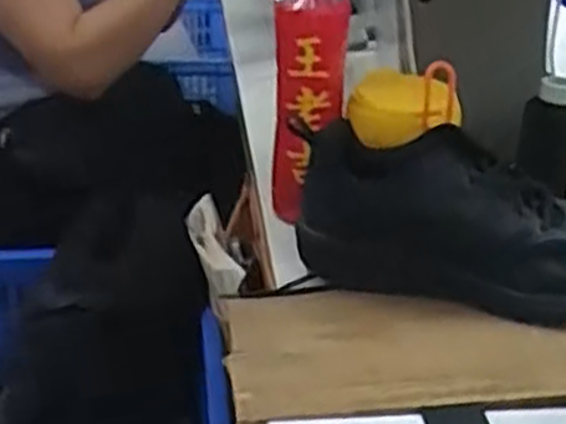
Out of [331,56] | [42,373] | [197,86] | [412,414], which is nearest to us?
[412,414]

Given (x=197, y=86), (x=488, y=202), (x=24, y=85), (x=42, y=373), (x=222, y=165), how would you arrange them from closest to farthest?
(x=488, y=202) < (x=42, y=373) < (x=24, y=85) < (x=222, y=165) < (x=197, y=86)

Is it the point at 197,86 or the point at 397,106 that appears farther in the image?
the point at 197,86

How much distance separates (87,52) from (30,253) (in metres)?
0.269

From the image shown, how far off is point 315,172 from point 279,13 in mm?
135

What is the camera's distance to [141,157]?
1187mm

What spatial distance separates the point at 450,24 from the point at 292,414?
1.411 ft

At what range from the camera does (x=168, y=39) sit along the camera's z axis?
2.095 meters

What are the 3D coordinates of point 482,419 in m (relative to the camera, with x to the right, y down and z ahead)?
(0.124, 0.129, 0.570)

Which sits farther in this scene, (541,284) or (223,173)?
(223,173)

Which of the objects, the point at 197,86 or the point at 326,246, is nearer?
the point at 326,246

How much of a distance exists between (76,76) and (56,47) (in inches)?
3.05

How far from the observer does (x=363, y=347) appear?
2.041ft

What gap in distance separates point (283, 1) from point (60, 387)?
0.421 metres

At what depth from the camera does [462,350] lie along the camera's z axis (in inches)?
24.50

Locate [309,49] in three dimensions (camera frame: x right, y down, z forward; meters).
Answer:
(0.021, -0.128, 0.726)

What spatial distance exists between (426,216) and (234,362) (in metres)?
0.178

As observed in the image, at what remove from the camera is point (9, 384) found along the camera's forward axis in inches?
36.81

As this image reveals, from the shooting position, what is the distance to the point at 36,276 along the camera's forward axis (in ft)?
3.432

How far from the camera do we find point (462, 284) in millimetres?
689

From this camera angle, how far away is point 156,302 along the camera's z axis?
0.848m

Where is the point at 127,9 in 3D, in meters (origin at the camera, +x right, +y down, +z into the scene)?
(-0.178, -0.233, 1.075)

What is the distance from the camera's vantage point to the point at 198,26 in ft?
6.585
